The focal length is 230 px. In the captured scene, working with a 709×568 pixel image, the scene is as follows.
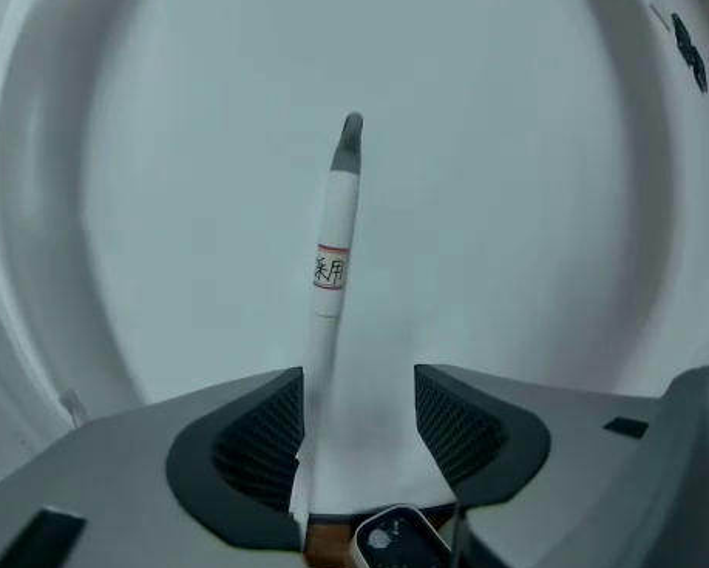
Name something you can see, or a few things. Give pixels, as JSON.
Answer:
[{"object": "broom", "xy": [329, 244]}]

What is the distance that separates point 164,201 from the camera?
164 mm

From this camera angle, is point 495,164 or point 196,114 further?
point 495,164

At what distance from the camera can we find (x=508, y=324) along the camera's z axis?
0.754ft

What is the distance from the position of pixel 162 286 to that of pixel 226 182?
127mm

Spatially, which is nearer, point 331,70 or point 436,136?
point 331,70

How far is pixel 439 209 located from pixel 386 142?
71 mm

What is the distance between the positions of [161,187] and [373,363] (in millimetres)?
255

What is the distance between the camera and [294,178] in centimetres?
16.7

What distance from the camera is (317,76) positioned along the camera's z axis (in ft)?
0.437

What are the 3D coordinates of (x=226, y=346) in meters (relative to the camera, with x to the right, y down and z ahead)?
(-0.129, 0.066, 0.221)

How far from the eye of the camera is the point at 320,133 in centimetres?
15.3

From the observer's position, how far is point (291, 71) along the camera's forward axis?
13.0 centimetres

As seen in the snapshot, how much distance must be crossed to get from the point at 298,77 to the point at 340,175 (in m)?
0.085

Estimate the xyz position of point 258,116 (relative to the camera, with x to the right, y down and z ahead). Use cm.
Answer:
(-7.5, -12.6, 14.3)

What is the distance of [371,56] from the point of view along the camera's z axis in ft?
0.419

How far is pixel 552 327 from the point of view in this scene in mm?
240
